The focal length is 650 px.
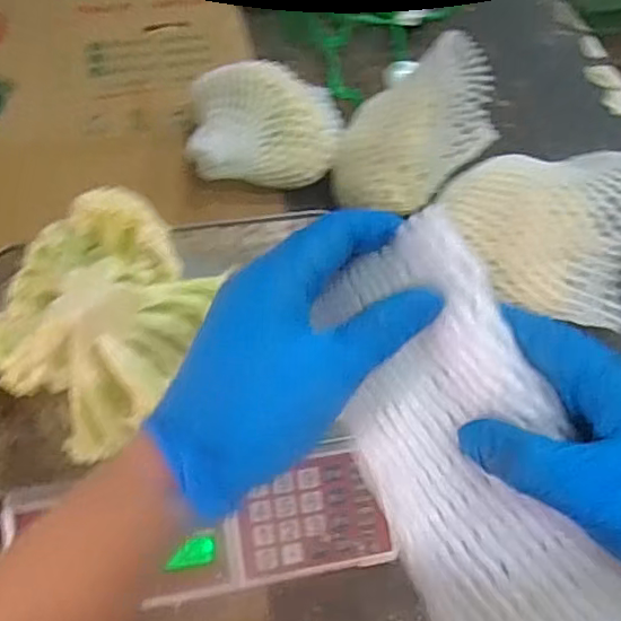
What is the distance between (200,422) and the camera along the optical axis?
0.771 ft

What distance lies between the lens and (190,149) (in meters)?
0.722

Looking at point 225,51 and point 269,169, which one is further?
point 225,51

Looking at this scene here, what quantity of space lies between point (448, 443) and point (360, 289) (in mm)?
76

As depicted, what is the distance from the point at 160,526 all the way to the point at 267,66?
601mm

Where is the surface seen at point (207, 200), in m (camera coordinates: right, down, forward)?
(-0.120, -0.128, 0.759)

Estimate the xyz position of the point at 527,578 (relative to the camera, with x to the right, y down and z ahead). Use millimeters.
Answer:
(89, 110, 268)

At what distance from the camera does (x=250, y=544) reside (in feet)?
1.739

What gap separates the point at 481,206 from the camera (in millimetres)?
676

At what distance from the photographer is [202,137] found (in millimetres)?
720

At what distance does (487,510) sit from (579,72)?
34.26 inches

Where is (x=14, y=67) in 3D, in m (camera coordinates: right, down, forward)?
(-0.411, -0.337, 0.903)

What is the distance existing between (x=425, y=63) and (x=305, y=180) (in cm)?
17.9

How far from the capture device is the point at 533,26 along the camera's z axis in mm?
959

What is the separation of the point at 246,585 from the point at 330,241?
0.366 meters

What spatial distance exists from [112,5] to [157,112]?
249 millimetres

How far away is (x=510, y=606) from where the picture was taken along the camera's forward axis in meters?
0.270

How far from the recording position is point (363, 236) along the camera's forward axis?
275mm

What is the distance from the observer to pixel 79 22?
965mm

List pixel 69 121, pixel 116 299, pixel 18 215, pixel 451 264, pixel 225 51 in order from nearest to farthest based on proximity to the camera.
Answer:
pixel 451 264 → pixel 116 299 → pixel 18 215 → pixel 69 121 → pixel 225 51

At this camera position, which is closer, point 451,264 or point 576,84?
point 451,264

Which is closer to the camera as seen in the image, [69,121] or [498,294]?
[498,294]

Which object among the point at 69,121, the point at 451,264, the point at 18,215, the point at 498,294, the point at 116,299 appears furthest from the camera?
the point at 69,121
